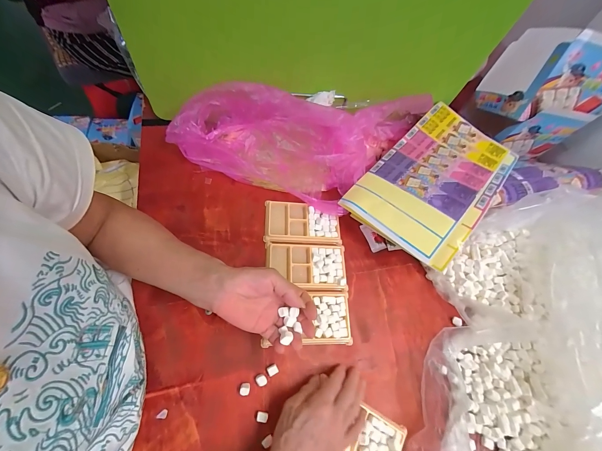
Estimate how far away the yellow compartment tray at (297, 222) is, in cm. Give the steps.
Opposite edges: (265, 221), (339, 224)
Physical size ≈ 13.4 cm
Size in pixels = sqrt((339 - 265)^2 + (224 - 221)^2) = 74 px
Focal length ≈ 260 px
Distance = focal length * physical size / size in pixels = 260 * 13.4 / 74 = 47.1 cm
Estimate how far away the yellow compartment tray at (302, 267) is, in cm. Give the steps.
Opposite edges: (266, 265), (345, 269)
Physical size ≈ 13.5 cm
Size in pixels = sqrt((345 - 266)^2 + (269 - 265)^2) = 79 px
Distance = focal length * physical size / size in pixels = 260 * 13.5 / 79 = 44.4 cm
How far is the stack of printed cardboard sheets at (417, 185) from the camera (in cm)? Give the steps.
Opposite edges: (470, 123), (385, 239)
Physical size ≈ 26.2 cm
Size in pixels = sqrt((470 - 385)^2 + (239 - 123)^2) = 144 px
Distance = focal length * physical size / size in pixels = 260 * 26.2 / 144 = 47.3 cm
